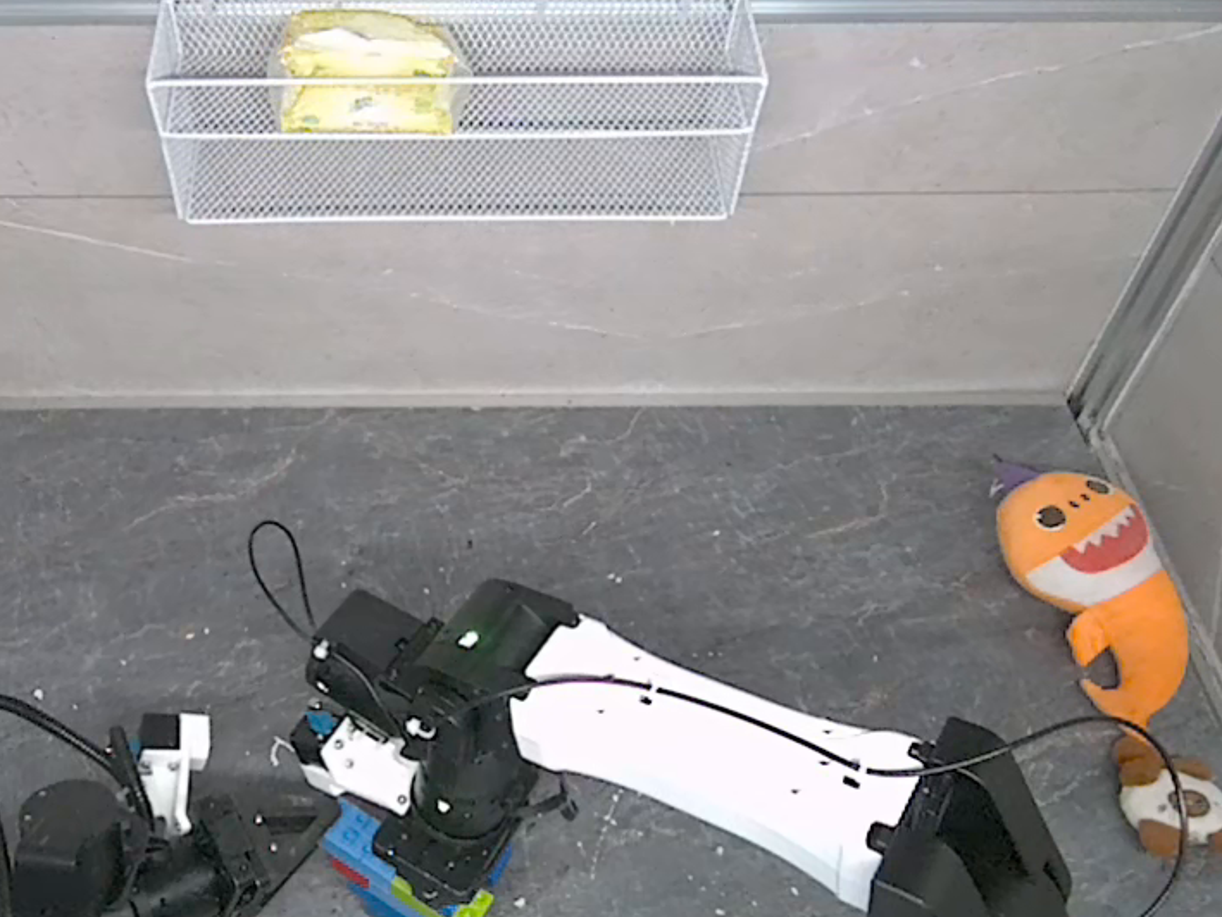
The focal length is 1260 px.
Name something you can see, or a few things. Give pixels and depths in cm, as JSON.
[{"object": "orange shark plush toy", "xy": [1083, 543], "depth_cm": 101.9}, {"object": "yellow packet in basket", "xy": [317, 43], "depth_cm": 88.1}, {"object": "white wire mesh basket", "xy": [264, 107], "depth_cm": 90.7}]
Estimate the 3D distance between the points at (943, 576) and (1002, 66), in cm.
42.4
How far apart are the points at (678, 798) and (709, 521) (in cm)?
59.7
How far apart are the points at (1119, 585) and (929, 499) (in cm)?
18.7
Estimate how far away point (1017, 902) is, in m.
0.536
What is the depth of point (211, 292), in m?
1.175
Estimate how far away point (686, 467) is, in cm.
118.6
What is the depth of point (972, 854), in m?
0.553
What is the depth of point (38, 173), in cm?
106.9
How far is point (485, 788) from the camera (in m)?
0.695
